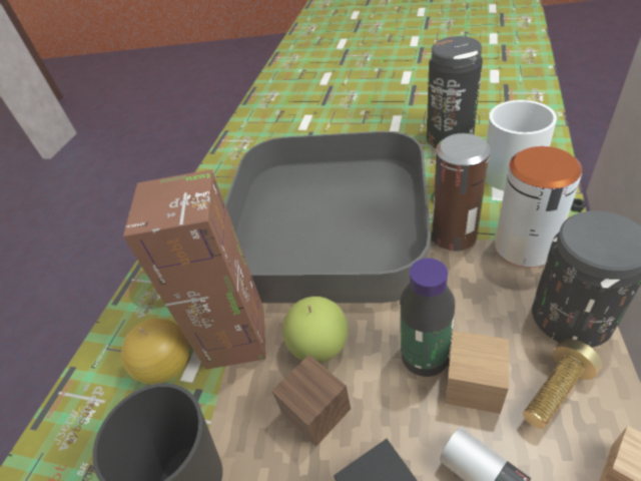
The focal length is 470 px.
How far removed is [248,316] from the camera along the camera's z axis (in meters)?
0.435

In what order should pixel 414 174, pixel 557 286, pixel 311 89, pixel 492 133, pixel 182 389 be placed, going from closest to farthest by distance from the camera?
pixel 182 389 → pixel 557 286 → pixel 492 133 → pixel 414 174 → pixel 311 89

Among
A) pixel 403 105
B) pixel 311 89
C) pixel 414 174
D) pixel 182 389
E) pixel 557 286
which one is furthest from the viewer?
pixel 311 89

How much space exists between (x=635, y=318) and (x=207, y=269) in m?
1.301

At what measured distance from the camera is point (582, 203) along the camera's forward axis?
571mm

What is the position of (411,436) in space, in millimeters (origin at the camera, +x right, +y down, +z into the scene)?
(80, 173, 412)

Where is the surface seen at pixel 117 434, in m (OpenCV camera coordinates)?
(-0.160, 0.152, 0.366)

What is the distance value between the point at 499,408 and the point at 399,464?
4.47 inches

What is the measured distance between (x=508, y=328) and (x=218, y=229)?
0.306 metres

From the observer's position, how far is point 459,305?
1.642 ft

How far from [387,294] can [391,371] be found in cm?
8.5

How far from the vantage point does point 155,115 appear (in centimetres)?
269.5

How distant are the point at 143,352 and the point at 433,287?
0.914 ft

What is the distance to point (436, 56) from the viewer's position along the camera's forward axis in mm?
602

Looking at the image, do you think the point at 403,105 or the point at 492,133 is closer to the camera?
the point at 492,133

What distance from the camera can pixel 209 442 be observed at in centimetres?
36.5

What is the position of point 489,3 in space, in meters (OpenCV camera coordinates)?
(0.380, -0.534, 1.049)

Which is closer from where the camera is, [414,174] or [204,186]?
[204,186]

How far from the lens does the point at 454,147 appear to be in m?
0.474

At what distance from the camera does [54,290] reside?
181.3 centimetres

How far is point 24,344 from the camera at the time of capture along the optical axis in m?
1.645

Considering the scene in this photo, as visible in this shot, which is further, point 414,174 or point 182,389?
point 414,174

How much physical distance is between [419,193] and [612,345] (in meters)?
0.286
